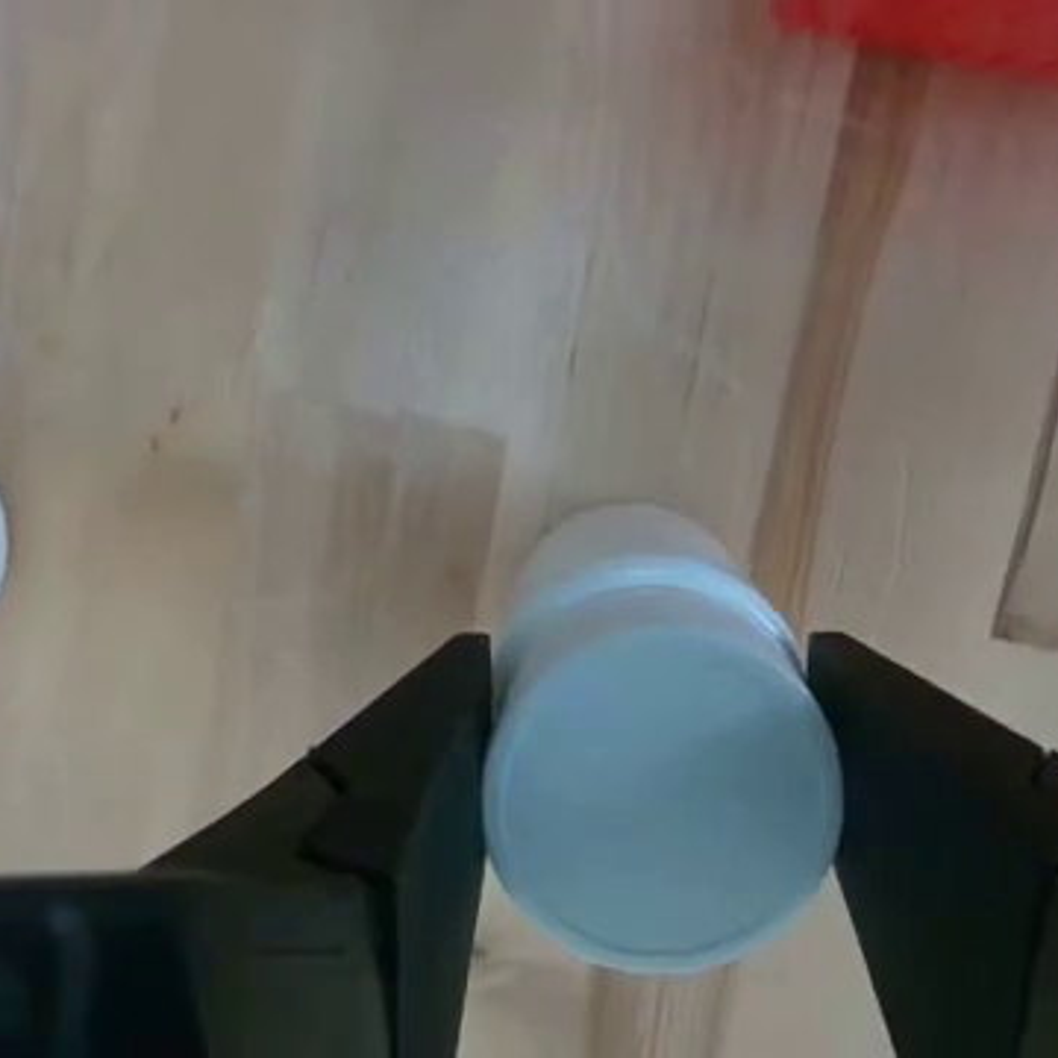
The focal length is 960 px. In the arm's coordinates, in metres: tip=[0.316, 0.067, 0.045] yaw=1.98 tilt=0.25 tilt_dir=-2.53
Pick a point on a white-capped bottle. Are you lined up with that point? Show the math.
White-capped bottle: pixel (662, 780)
Going straight down, the gripper lands at: (671, 691)
Error right in the picture ~ -0.002 m
Error up in the picture ~ -0.005 m
Picture right, in the arm's axes = (cos(yaw), sin(yaw)) = (cos(1.98), sin(1.98)) = (-0.398, 0.917)
Picture up, in the arm's axes = (-sin(yaw), cos(yaw)) = (-0.917, -0.398)
Move = error right * picture right + error up * picture up = -0.002 * (-0.398, 0.917) + (-0.005) * (-0.917, -0.398) = (0.005, 0.000) m
Goal = tip + move = (0.316, 0.067) + (0.005, 0.000) = (0.321, 0.067) m
Length of the move = sqrt(0.005**2 + 0.000**2) = 0.005 m
Lined up (within 0.02 m)? 0.005 < 0.02, so yes
